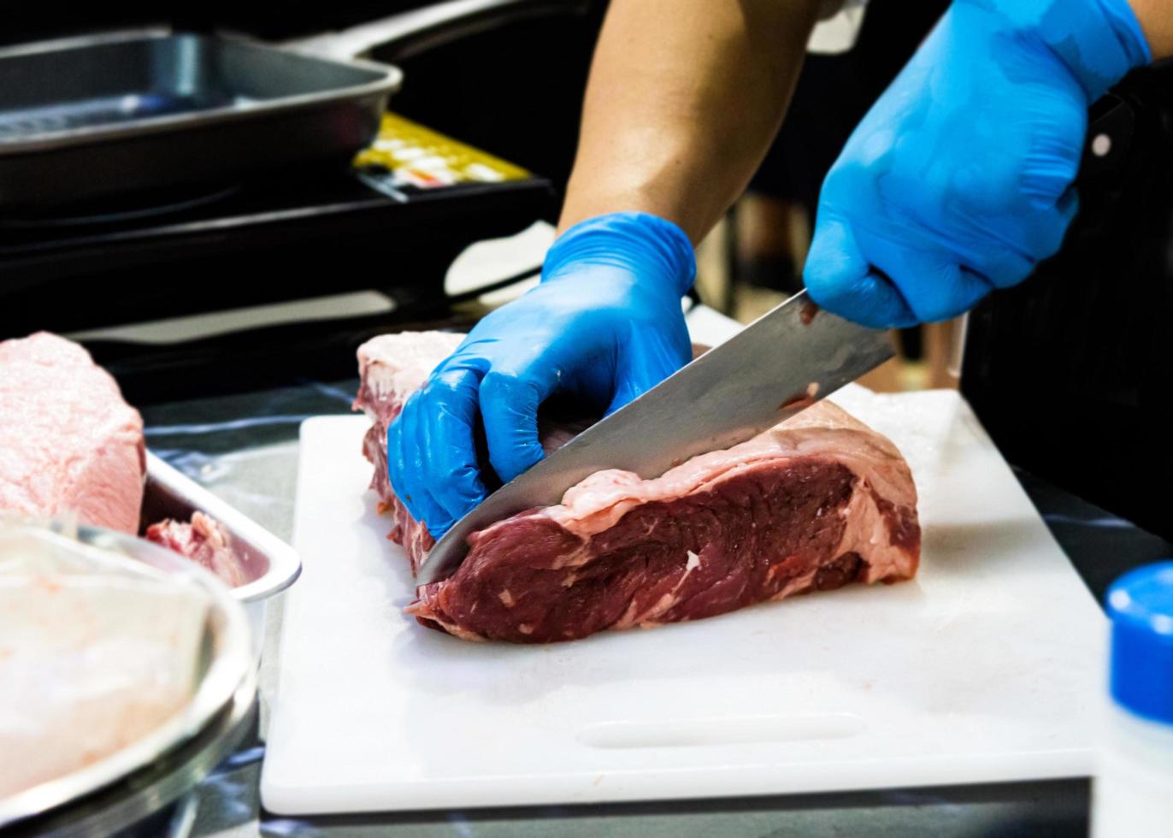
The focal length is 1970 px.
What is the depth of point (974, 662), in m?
0.826
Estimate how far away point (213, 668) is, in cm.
59.5
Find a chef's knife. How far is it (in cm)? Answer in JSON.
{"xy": [691, 411], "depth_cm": 87.3}
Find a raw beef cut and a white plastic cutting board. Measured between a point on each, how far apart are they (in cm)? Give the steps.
Raw beef cut: pixel (661, 525), depth: about 86.0 cm
White plastic cutting board: pixel (690, 681), depth: about 82.2 cm
Difference across the image: about 6.4 cm
Depth difference = 86.0 - 82.2 = 3.8 cm
Total distance = sqrt(difference across the image^2 + depth difference^2) = sqrt(6.4^2 + 3.8^2) = 7.4 cm
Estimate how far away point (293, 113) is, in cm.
112.9
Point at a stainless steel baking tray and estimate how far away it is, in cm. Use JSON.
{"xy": [242, 528], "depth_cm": 82.9}
